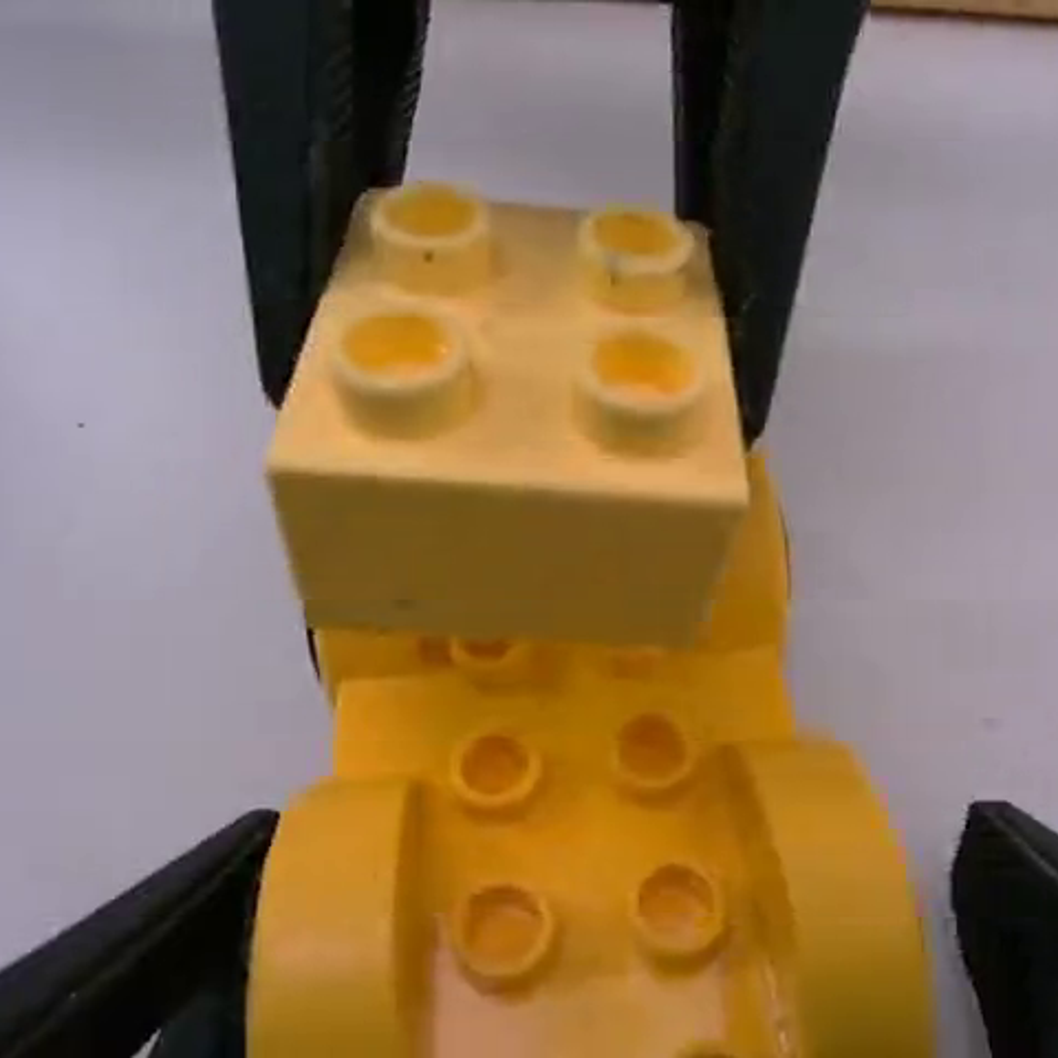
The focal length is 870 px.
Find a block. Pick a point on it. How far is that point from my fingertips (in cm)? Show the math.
Where the fingertips would meet: pixel (632, 856), depth ≈ 9.5 cm
Block: pixel (503, 547), depth ≈ 6.2 cm
Forward = object depth − fingertip depth = 6.2 − 9.5 = -3.3 cm
Right of the fingertips ≈ -0.9 cm
Down from the fingertips ≈ -3.4 cm
Straight-line distance = √(forward² + right² + down²) = √((-3.3)² + (-0.9)² + (-3.4)²) = 4.8 cm
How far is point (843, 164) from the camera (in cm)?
24.1
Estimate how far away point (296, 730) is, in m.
0.117
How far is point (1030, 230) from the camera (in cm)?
22.1
